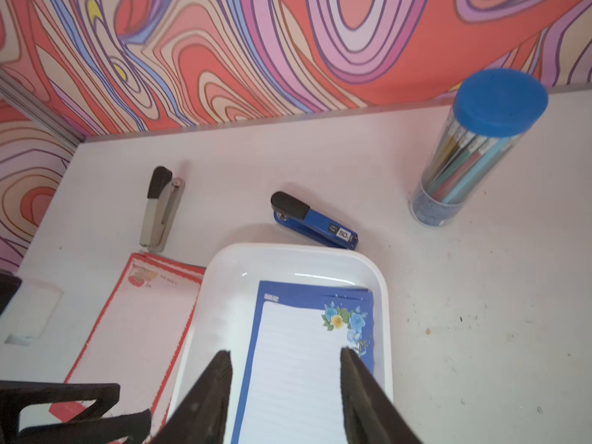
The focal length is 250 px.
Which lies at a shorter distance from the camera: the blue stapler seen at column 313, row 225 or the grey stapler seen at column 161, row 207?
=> blue stapler
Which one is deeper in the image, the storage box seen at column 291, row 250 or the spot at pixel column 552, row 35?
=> spot at pixel column 552, row 35
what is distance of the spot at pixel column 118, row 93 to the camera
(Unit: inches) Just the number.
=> 21.8
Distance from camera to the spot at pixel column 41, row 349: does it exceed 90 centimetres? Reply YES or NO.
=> NO.
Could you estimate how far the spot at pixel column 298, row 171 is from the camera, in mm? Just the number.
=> 490
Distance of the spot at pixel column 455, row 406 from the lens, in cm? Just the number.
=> 30.7
